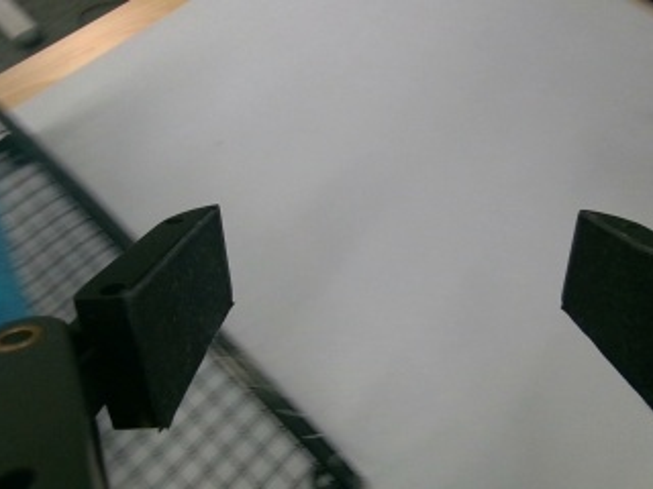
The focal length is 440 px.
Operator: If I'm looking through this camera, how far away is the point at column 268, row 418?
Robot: 0.243 m
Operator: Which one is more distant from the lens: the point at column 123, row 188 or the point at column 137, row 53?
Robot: The point at column 137, row 53
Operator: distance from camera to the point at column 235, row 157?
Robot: 0.317 m
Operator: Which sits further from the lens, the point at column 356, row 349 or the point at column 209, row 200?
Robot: The point at column 209, row 200
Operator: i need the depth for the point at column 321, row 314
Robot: 0.269 m
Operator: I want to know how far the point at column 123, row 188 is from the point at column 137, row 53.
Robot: 0.123 m
